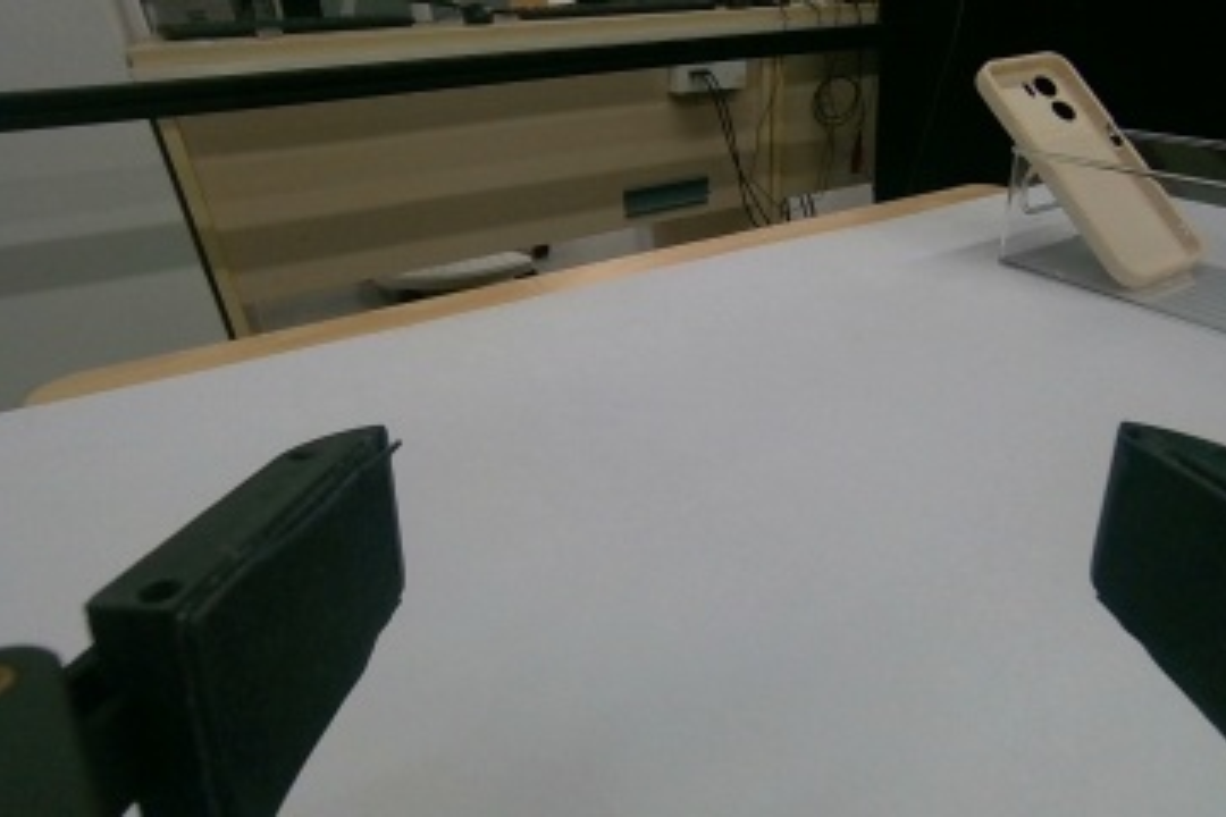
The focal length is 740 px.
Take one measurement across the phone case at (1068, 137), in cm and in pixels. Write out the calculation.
True size ≈ 17.2 cm
Opposite edges: (1012, 59), (1169, 277)
Size in the image = √((1169 - 1012)² + (277 - 59)²) = 269 px
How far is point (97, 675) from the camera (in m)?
0.057
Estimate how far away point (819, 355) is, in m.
0.375
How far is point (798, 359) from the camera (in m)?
0.374
